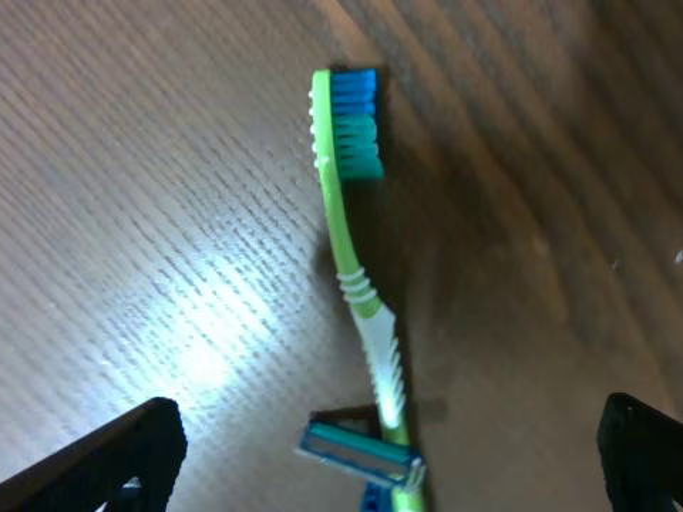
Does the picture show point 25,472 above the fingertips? No
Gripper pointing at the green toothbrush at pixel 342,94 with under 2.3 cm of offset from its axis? No
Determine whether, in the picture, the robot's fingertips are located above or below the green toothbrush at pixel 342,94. Below
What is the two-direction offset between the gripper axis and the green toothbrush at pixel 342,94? Left 1.0 cm, then up 5.6 cm
